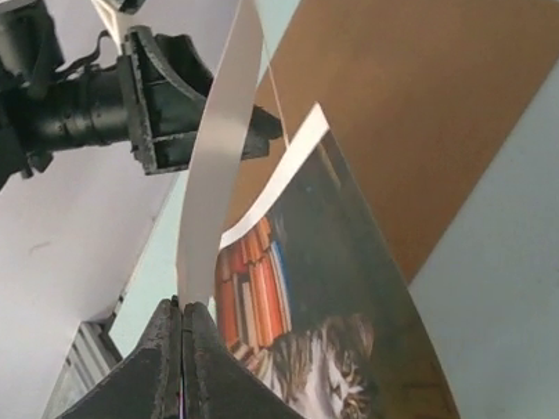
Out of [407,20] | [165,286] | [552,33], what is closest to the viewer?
[552,33]

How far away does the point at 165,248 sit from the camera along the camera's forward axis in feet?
2.602

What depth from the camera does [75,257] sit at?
863mm

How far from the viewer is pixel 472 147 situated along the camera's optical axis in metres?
0.516

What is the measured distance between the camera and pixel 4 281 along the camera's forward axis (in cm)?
81.0

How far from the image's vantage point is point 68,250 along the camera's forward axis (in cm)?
85.1

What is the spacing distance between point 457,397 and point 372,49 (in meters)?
0.332

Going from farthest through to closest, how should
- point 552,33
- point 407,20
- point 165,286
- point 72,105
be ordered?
1. point 165,286
2. point 407,20
3. point 552,33
4. point 72,105

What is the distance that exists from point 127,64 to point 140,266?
0.474m

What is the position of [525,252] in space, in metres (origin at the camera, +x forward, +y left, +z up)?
(0.471, -0.179, -0.033)

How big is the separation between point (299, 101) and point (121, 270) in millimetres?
432

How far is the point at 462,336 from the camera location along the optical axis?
1.604ft

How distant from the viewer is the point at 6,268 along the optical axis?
0.802 m

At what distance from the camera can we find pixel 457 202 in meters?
0.515

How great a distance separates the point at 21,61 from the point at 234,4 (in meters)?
0.457

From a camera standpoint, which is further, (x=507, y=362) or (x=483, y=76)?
(x=483, y=76)

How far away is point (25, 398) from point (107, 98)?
0.698m

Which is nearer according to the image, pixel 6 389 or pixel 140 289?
pixel 140 289

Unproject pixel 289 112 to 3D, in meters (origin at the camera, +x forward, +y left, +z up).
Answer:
(0.674, -0.009, 0.106)

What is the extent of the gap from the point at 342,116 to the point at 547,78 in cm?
19.2

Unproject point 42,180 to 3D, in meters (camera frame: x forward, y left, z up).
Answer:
(0.775, 0.322, 0.040)

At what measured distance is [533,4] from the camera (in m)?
0.506
